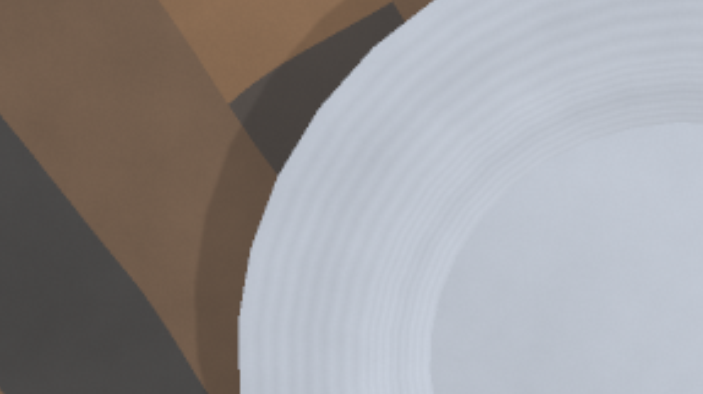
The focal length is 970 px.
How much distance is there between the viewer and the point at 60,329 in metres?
0.30

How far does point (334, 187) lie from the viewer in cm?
25.9

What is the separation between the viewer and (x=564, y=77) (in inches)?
9.66

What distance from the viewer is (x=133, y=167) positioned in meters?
0.28

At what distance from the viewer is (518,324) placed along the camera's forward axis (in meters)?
0.27

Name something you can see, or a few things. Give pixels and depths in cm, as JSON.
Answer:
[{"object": "plate", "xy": [684, 309], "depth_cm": 26.2}]

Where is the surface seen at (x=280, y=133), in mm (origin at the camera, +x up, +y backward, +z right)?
(17, -271, -18)

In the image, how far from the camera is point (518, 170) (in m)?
0.26

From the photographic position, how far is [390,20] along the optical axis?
25.9 centimetres

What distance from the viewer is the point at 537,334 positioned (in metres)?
0.27
